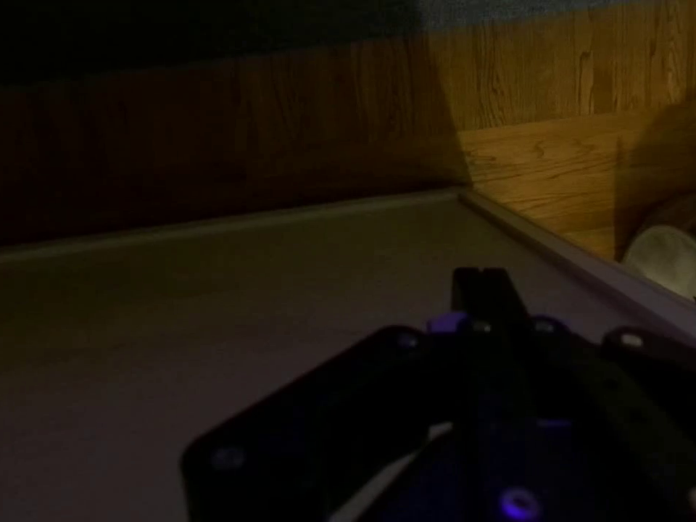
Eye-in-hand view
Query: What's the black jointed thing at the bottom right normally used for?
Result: gripping and picking things up
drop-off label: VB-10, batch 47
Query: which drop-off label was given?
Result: VB-10
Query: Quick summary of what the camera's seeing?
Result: A dim view of a black gripper over a flat surface with a raised rim, with wood flooring, a dark grey area at the top and a pale rounded object at the right edge.
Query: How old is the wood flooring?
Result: Can't tell the floor's age from a photo.
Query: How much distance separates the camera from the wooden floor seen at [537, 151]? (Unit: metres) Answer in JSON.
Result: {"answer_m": 1.40}
